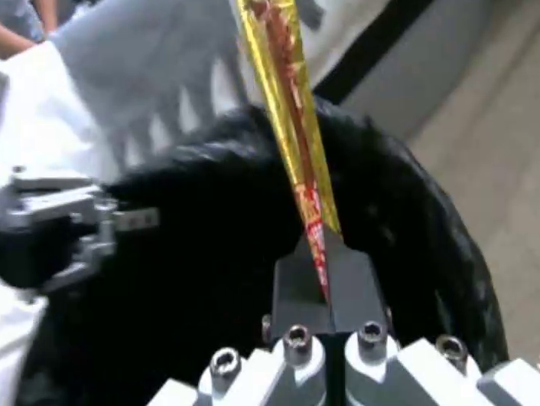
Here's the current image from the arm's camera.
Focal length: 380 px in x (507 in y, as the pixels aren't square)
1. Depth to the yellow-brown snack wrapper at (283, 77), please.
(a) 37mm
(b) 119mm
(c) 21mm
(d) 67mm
(b)
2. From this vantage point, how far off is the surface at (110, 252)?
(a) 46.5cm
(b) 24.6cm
(b)
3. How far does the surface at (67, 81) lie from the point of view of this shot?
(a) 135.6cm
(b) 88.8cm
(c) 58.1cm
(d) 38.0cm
(c)
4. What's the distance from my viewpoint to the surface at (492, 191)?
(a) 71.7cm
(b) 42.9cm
(a)
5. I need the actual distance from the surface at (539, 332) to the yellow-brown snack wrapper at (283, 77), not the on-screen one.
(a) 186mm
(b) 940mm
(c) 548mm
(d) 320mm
(c)
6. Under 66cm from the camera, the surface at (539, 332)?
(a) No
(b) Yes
(b)
